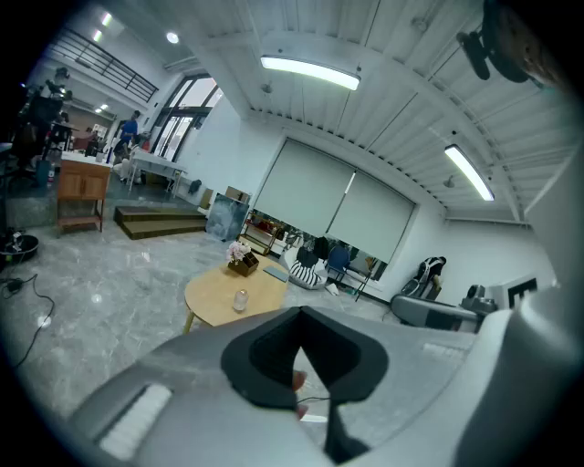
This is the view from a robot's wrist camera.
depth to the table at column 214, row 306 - 54cm.
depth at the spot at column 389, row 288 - 259cm.
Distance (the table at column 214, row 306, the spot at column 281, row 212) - 246cm.
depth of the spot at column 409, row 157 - 177cm.
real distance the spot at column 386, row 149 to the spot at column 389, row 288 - 282cm.
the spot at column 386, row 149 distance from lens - 194cm.
